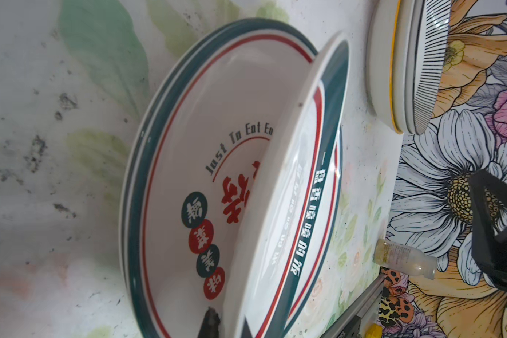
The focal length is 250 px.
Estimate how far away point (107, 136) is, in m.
0.107
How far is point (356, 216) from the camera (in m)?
0.382
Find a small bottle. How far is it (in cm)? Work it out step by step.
Pixel: (402, 258)
Edges: (401, 272), (409, 247)
Span in pixels = sqrt((409 - 401)^2 + (272 - 247)^2) = 26 px
True span ≈ 4.7 cm
Depth = focal length * true span / span in pixels = 250 * 4.7 / 26 = 45.2 cm
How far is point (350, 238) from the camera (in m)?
0.376
